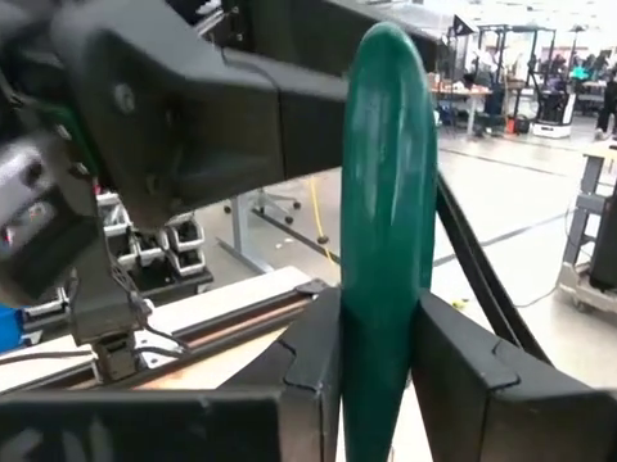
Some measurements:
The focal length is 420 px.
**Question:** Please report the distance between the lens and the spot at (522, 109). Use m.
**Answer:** 5.529

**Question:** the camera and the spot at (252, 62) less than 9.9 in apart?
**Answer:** yes

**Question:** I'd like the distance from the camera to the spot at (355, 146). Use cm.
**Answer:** 9.0

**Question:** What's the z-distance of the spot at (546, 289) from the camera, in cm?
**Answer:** 261.0

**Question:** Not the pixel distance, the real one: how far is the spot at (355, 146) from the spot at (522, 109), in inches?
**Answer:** 252.4

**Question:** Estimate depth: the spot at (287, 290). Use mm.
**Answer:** 825

